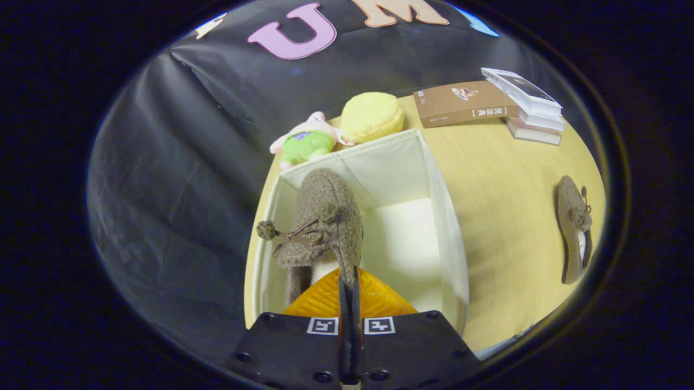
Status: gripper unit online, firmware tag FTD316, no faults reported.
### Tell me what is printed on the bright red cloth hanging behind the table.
The cloth behind the table is black, not bright red.

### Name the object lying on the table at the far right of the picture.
A brown shoe with a bow

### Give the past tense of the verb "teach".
Taught

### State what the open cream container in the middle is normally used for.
Storing things

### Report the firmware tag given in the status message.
FTD316

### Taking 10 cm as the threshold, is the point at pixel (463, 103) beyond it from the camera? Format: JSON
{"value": true}

